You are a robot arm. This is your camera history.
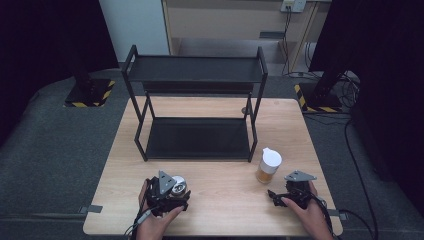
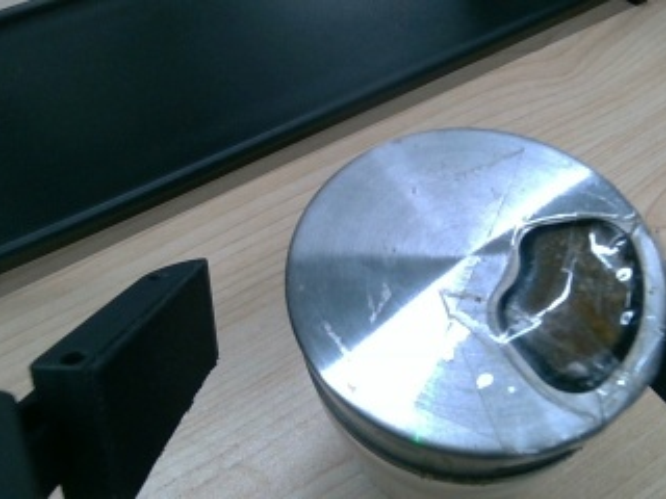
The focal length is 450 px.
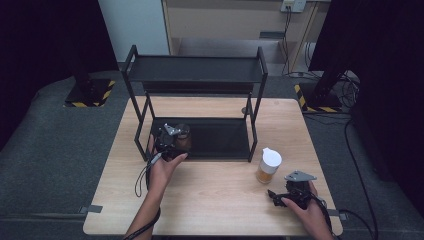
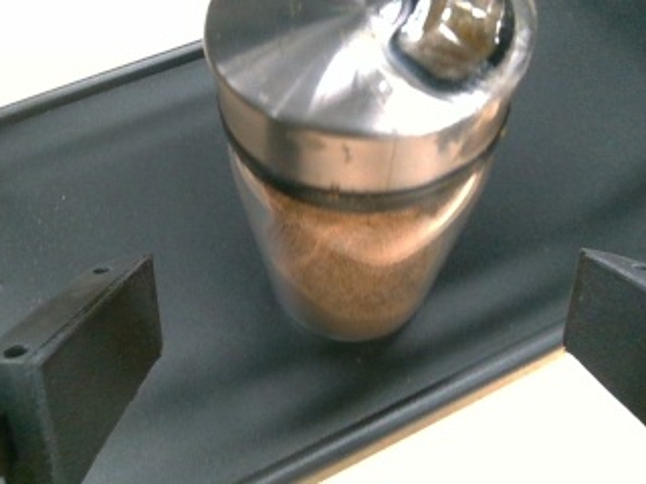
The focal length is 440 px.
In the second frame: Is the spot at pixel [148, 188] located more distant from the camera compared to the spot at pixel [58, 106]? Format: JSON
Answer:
{"estimate": false}
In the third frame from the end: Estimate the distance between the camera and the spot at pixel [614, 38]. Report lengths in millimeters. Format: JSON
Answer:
{"estimate_mm": 234}
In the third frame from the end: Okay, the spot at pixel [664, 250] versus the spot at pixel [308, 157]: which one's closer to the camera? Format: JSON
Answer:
{"estimate": "spot at pixel [664, 250]"}
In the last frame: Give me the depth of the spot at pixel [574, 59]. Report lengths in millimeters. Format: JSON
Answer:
{"estimate_mm": 214}
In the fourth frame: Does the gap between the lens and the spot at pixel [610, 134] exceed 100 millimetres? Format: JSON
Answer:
{"estimate": true}
